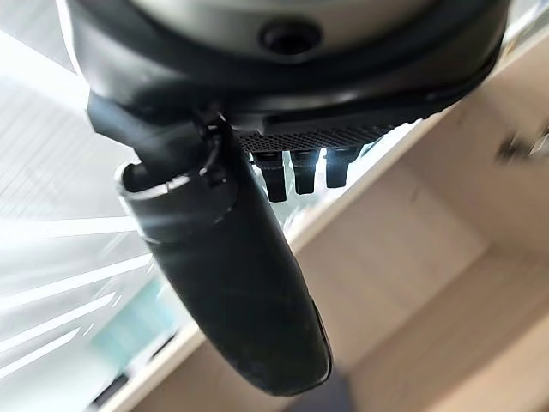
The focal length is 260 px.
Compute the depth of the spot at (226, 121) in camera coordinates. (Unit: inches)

Maybe 2.4 inches.

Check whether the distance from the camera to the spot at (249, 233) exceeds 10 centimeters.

no

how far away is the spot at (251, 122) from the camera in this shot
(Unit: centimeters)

6.2 centimeters.

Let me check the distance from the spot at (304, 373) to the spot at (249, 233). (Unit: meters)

About 0.054 meters, straight-line.

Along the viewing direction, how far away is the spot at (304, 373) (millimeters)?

Estimated at 85 millimeters.

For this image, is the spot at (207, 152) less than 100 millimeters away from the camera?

yes

